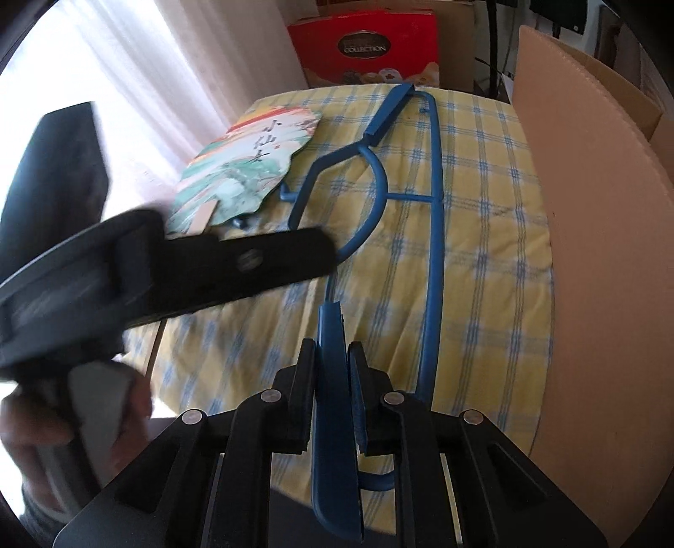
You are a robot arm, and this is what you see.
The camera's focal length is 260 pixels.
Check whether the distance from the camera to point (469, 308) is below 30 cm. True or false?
True
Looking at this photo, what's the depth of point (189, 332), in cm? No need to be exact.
About 18 cm from the camera.
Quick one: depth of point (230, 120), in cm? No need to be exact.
It's about 33 cm away.
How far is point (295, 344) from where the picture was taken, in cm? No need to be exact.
Roughly 15 cm.
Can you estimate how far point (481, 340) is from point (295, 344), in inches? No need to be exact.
About 4 in.
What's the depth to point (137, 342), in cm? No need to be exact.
I'd say 20 cm.
